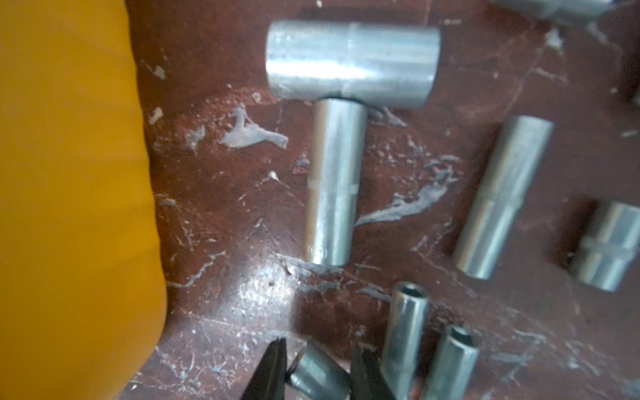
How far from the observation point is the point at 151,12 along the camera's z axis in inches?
3.75

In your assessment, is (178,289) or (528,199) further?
(178,289)

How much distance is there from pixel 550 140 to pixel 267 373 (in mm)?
110

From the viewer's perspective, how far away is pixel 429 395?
9.3 cm

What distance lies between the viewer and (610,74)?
77 millimetres

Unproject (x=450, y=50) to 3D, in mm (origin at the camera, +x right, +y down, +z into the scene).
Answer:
(41, -44, 83)

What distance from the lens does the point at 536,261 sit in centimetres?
8.8

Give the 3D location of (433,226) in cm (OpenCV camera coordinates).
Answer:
(4.0, 0.9, 9.2)

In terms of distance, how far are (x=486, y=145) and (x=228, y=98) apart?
91 millimetres

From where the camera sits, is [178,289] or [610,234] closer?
[610,234]

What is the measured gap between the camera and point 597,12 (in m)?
0.07

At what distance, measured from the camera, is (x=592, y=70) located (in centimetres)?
7.8

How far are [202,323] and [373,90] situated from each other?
11.3cm

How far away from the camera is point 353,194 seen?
8.3 cm

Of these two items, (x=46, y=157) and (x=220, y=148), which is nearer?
(x=46, y=157)

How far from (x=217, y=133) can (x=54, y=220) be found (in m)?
0.05

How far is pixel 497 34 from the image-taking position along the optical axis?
8.0cm

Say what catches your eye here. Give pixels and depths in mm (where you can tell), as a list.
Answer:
- short socket (320, 378)
- box (54, 180): 65 mm
